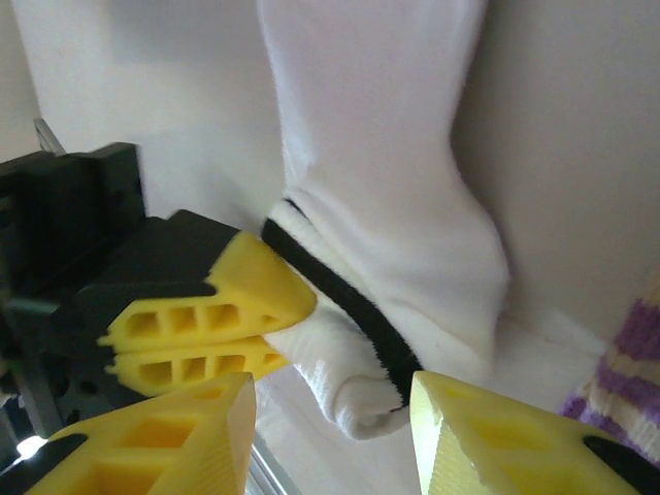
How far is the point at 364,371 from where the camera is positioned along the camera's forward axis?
0.12 meters

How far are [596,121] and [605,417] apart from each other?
0.225 ft

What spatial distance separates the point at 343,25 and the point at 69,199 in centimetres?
10.3

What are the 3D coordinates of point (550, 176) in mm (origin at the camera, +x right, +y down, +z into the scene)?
(50, -16, 90)

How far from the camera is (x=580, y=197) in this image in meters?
0.09

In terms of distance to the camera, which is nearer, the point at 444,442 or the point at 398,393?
the point at 444,442

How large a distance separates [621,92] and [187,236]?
13.0 cm

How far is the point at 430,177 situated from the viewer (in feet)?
0.37

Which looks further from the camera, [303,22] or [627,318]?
[303,22]

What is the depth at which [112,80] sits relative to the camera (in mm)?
294

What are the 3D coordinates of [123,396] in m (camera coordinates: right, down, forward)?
(-0.070, 0.051, 0.137)

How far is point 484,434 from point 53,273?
0.13 metres

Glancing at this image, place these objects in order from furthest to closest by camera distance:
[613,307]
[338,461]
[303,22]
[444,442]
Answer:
[338,461] > [303,22] > [613,307] > [444,442]

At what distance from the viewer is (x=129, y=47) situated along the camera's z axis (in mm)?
251

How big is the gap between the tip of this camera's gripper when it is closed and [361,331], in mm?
37

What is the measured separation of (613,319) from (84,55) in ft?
1.30

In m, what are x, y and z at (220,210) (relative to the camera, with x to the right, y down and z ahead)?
(-0.060, -0.020, 0.225)

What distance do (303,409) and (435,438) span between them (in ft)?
0.53

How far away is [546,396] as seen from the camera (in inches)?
4.25

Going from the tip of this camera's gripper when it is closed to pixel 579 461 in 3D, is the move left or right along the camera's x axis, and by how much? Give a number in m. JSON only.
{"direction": "right", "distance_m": 0.035}

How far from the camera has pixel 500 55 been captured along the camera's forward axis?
0.295ft

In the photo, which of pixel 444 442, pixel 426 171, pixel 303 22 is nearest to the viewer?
pixel 444 442

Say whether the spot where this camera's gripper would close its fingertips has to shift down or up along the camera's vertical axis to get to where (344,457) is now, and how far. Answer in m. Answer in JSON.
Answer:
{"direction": "down", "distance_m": 0.073}

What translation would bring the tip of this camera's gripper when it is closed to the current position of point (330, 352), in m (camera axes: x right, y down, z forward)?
(-0.001, -0.002, 0.029)

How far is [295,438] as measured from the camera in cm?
24.4

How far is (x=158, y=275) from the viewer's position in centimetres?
12.3
